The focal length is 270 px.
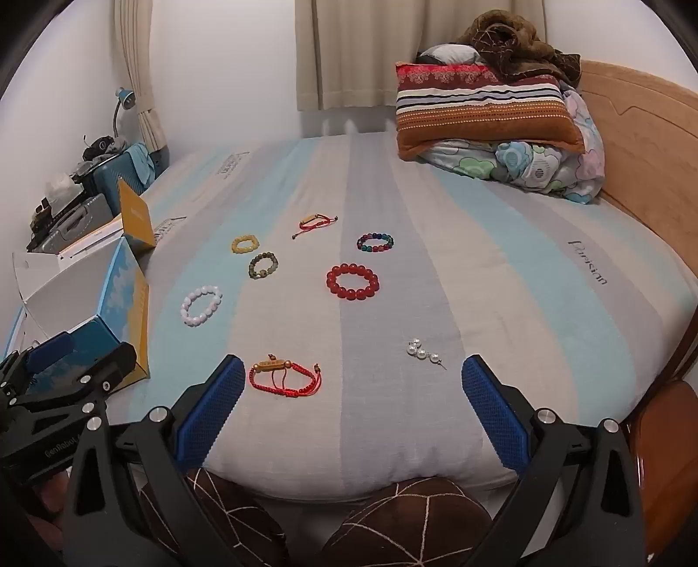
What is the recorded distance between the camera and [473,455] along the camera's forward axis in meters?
0.214

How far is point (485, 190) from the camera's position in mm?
706

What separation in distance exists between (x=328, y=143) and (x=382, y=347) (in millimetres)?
1052

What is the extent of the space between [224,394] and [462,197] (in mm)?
719

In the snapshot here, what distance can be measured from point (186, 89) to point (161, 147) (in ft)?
1.145

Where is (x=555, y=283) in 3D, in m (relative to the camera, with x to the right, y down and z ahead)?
(0.339, -0.002, 0.368)

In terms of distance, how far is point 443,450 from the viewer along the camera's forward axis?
221 millimetres

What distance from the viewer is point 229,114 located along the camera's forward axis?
1.065 metres

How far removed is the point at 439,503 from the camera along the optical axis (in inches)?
6.86

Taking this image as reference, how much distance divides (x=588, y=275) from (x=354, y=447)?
1.622 ft

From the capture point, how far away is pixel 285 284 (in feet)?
1.313

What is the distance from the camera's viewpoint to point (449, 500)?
17.6cm

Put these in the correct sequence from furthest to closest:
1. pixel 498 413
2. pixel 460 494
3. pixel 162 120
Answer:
pixel 162 120 > pixel 460 494 > pixel 498 413

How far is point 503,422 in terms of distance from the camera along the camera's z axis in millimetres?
69

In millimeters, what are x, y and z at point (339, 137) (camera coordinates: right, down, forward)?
(-82, -693, 1135)

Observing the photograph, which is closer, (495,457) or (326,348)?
(495,457)

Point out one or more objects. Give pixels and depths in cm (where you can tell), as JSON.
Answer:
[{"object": "yellow bead bracelet", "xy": [245, 244]}, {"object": "multicoloured bead bracelet", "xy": [375, 242]}, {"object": "red cord bracelet", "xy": [284, 375]}, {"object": "olive-green bead bracelet", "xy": [263, 265]}, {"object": "white bead bracelet", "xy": [201, 305]}, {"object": "striped pillow", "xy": [484, 118], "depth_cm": 65.6}]

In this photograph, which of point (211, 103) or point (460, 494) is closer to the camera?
point (460, 494)
